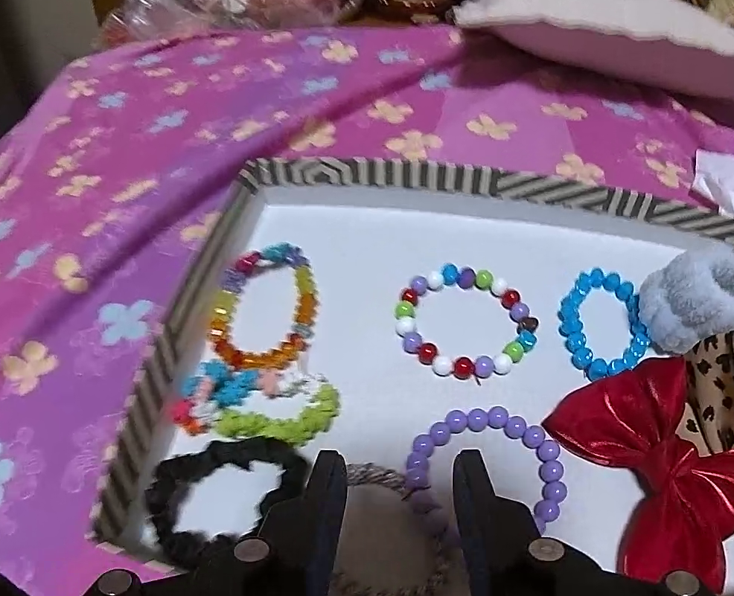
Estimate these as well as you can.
Q1. Could you estimate how far the striped-rim box at (x=372, y=175) is from the camera, in centimetres? Leave out the unit.
A1. 26.8

Q2. Find the distance between point (x=412, y=413) and the black scrunchie at (x=223, y=502). [centimetres] Leave out the unit.
A2. 9.2

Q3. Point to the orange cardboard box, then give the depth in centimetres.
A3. Not in this picture

Q4. Which is at less depth: point (x=111, y=99) or the grey fluffy scrunchie?
A4. grey fluffy scrunchie

Q5. Give me the range from the camera to point (x=155, y=560). [centimetres] Leave out the unit.
A5. 14.1

